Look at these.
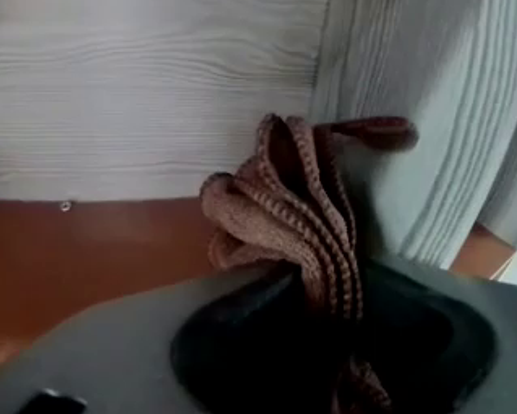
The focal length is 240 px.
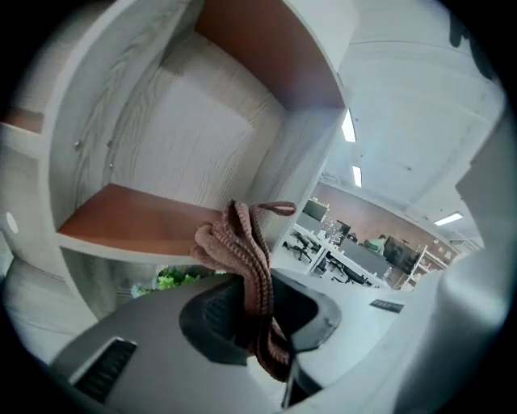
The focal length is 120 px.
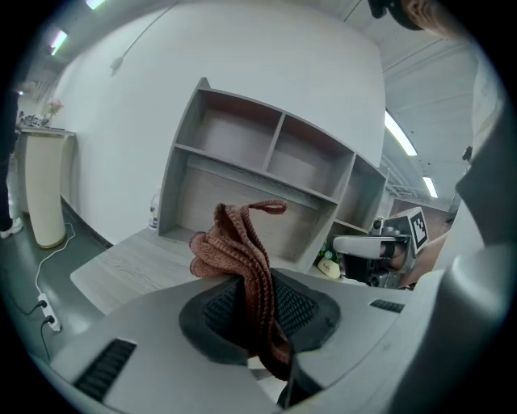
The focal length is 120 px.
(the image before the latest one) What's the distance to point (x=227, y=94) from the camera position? 15.7 cm
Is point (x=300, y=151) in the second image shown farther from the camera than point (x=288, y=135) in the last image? no
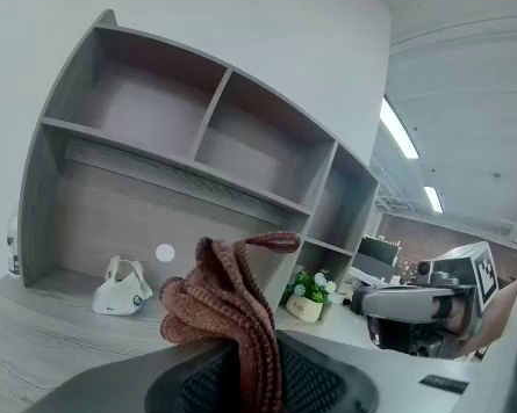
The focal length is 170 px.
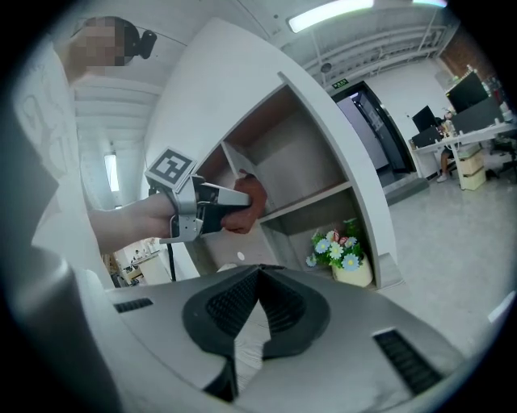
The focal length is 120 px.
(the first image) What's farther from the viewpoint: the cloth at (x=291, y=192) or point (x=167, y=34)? point (x=167, y=34)
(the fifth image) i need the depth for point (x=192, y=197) 17.1 cm
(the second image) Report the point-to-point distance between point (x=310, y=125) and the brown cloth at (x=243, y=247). 22.6 cm
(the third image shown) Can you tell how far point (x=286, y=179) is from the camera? 38.3 cm
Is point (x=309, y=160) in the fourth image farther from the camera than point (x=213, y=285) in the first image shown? yes
